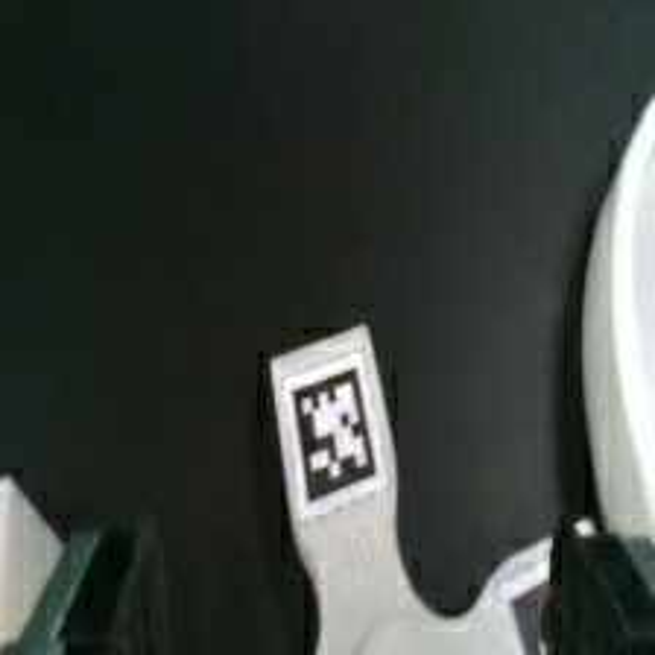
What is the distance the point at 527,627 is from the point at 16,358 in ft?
0.521

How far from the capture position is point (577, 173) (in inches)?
7.14

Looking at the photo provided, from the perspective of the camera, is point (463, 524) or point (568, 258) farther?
point (568, 258)

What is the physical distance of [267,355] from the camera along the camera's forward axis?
0.152 meters

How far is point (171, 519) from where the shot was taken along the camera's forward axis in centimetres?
13.4

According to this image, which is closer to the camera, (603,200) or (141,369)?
(141,369)

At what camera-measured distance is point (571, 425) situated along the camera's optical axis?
0.147m

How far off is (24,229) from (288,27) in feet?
0.369

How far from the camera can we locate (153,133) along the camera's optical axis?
18.2cm

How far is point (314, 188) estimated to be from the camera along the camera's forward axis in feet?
0.576

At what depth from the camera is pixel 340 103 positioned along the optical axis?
19.0 centimetres

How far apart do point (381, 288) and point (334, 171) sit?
0.115ft

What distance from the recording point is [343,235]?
0.169m

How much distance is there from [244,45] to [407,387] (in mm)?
112

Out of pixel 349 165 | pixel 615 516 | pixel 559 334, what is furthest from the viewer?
pixel 349 165

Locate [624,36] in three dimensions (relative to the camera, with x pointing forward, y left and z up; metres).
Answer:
(0.208, -0.131, 0.072)

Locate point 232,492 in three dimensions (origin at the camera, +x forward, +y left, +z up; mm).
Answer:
(137, 30, -28)

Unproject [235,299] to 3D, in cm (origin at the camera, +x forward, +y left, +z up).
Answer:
(15.9, 3.3, 0.4)

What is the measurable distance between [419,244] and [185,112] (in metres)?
0.098

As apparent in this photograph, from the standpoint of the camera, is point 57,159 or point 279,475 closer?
point 279,475

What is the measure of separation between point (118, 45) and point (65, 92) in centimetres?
2.4

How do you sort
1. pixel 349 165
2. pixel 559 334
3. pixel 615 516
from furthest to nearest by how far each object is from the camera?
1. pixel 349 165
2. pixel 559 334
3. pixel 615 516

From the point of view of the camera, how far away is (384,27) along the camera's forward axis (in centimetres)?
20.6
